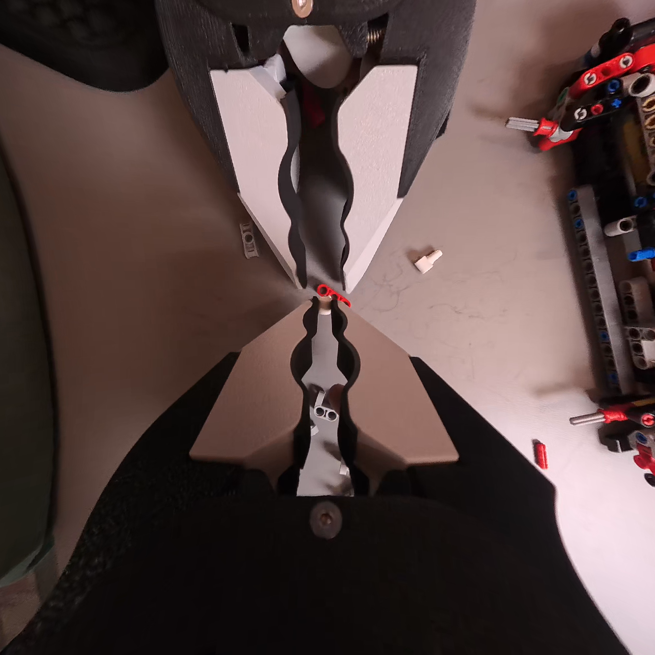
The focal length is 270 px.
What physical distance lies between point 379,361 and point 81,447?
23.6 cm

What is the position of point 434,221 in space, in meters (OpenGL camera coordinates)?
(0.065, 0.064, -0.166)

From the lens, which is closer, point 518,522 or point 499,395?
point 518,522

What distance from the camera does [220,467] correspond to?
6.2 centimetres

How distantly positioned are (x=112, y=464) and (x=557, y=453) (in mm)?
299

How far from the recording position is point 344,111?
0.306 ft

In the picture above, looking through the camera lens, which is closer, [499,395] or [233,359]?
[233,359]

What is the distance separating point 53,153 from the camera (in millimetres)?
186

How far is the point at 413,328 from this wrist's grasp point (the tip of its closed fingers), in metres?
0.06

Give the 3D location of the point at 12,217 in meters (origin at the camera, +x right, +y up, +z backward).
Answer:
(-0.203, 0.071, -0.177)

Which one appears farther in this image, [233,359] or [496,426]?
[496,426]

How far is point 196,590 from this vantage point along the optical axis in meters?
0.04

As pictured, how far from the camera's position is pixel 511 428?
17.0cm

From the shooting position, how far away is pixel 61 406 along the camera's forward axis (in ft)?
0.65

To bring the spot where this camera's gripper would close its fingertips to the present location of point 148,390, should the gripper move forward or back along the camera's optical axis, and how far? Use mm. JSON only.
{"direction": "forward", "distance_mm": 39}

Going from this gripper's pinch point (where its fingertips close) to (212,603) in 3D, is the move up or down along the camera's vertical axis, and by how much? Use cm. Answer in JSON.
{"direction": "down", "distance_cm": 5.5}

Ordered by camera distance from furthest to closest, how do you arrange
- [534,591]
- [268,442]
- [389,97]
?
[389,97] → [268,442] → [534,591]

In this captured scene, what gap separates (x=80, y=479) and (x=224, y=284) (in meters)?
0.18

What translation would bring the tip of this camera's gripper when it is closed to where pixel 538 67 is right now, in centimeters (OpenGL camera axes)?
(11.9, 13.2, -0.2)

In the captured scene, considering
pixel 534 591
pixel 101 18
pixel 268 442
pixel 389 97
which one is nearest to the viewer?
pixel 534 591

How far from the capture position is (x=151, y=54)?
165mm

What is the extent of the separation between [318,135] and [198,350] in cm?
15.7

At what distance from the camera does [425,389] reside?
8.2 cm

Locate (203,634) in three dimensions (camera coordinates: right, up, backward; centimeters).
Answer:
(-1.7, -4.2, -3.8)

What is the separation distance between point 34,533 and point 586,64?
42.9cm

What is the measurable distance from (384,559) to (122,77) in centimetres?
26.6

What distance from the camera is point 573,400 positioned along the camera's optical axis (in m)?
0.17
